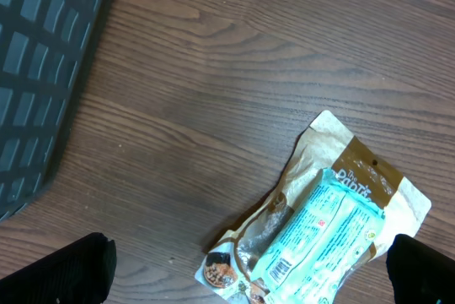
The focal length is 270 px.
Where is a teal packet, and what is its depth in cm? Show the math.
Pixel: (329, 232)
Edge pixels: (285, 226), (348, 270)
Size in the image = sqrt((348 - 285)^2 + (270 - 226)^2) = 77 px
Physical size ≈ 6.9 cm
Distance = focal length * physical size / size in the image = 270 * 6.9 / 77 = 24.2 cm
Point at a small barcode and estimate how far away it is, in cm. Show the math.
Pixel: (279, 271)
Edge pixels: (274, 279), (286, 261)
Size in the image = sqrt((286 - 274)^2 + (279 - 261)^2) = 22 px
Physical size ≈ 2.1 cm
Distance = focal length * physical size / size in the image = 270 * 2.1 / 22 = 25.8 cm
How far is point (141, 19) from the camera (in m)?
0.290
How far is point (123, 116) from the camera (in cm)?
29.6
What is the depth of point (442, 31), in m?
0.295
